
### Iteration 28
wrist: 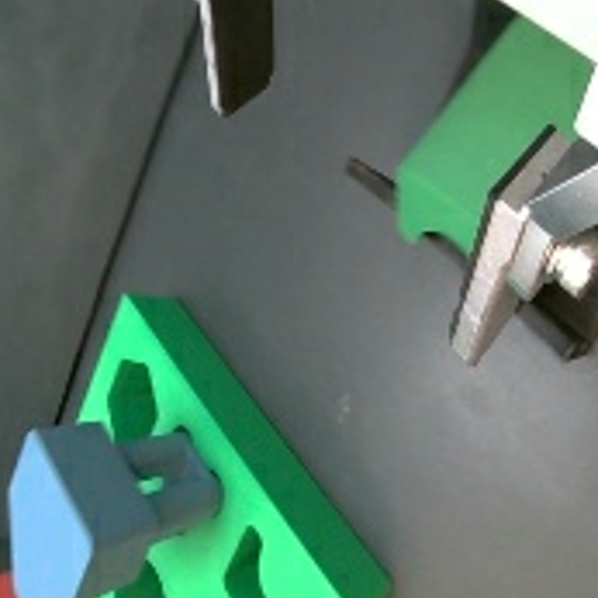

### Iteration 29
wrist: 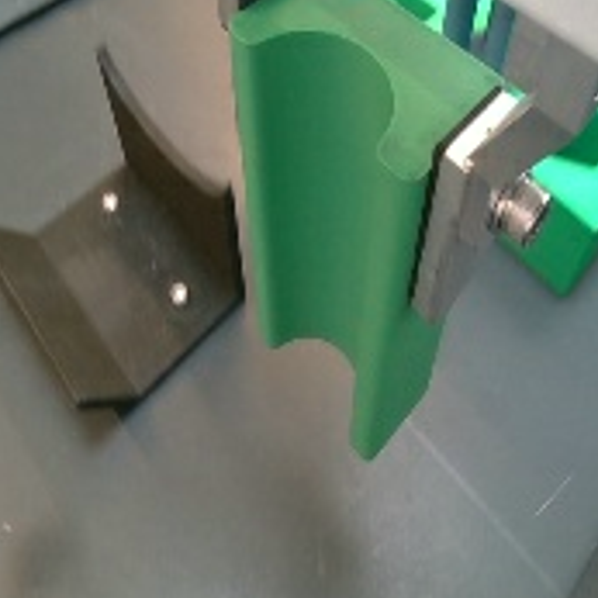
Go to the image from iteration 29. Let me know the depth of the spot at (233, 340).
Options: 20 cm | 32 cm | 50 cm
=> 32 cm
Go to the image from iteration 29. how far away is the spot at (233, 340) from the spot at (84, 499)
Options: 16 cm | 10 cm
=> 10 cm
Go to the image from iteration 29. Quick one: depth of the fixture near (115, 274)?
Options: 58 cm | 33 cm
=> 33 cm
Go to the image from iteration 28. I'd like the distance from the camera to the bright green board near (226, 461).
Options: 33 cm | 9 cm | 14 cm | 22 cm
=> 33 cm
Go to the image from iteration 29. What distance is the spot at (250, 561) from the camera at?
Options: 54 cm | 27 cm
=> 27 cm
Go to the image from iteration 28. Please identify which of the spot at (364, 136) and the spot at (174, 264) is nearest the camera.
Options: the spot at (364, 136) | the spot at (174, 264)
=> the spot at (364, 136)
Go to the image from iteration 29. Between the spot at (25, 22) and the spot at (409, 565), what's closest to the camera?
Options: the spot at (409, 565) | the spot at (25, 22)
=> the spot at (409, 565)
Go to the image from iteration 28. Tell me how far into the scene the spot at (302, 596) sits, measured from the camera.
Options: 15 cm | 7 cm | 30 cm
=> 30 cm
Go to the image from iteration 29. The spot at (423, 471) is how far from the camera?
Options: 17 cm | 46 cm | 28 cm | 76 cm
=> 28 cm
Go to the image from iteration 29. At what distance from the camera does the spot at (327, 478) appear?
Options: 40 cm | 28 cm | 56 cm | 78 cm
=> 28 cm
